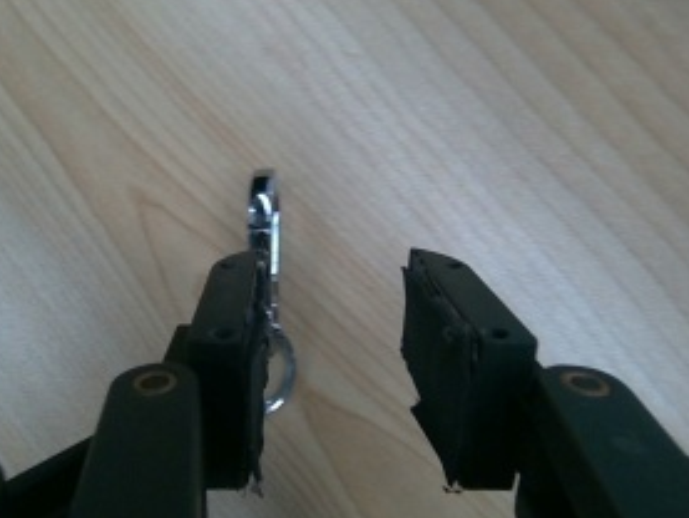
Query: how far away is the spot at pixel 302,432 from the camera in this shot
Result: 5.8 in.
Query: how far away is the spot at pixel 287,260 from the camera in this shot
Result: 6.0 in.
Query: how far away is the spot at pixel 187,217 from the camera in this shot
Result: 5.9 in.
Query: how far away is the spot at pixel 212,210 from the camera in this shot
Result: 5.9 in.
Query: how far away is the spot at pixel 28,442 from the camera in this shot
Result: 5.6 in.
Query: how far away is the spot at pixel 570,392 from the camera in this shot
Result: 2.8 in.
